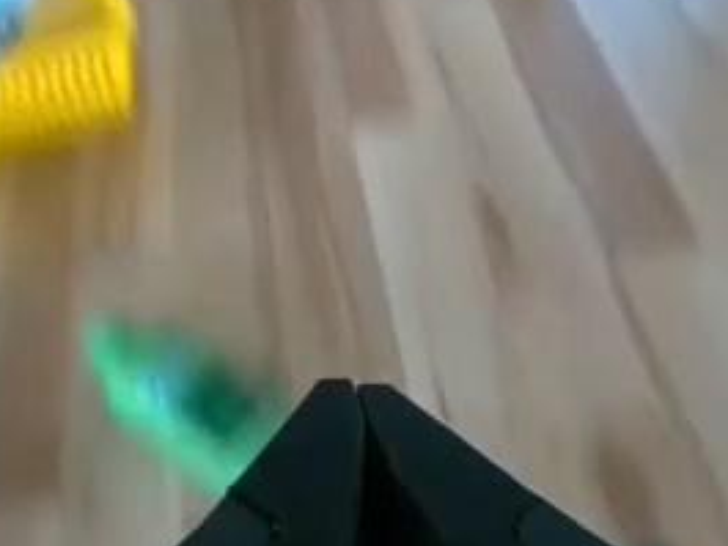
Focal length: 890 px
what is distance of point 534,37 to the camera 474 millimetres
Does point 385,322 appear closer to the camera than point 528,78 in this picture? yes
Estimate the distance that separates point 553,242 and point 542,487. 113 millimetres
